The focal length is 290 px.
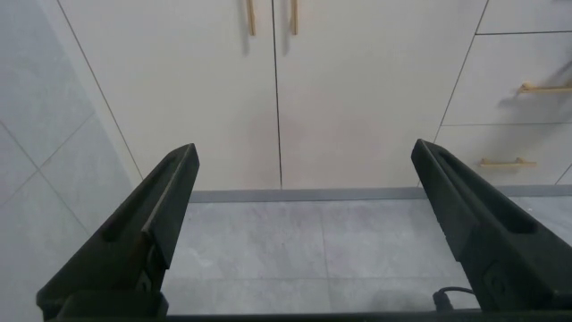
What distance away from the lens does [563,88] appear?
69.0cm

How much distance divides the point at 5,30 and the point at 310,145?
0.644m

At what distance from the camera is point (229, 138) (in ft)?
2.523

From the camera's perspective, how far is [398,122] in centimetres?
74.8

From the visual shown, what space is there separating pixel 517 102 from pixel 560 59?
0.379 ft

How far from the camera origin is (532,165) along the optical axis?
0.873 meters

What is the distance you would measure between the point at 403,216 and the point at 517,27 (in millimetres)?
596

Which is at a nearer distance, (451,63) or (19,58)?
(19,58)

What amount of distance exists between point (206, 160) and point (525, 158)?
0.947 metres

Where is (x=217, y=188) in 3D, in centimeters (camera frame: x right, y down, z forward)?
(-21.0, 7.5, 89.7)

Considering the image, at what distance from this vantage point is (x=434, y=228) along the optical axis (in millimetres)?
924

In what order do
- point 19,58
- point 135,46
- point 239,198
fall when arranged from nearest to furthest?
1. point 19,58
2. point 135,46
3. point 239,198

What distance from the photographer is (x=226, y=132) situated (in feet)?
2.484

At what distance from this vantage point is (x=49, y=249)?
1.796ft

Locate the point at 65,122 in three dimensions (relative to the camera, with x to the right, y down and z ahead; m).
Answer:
(-0.461, -0.086, 0.600)

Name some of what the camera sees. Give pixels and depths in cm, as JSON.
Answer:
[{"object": "floor", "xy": [357, 255], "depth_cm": 86.4}, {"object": "cupboard doors", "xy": [357, 89], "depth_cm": 68.2}]

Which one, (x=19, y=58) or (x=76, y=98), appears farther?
(x=76, y=98)

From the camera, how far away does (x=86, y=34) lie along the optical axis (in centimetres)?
58.1
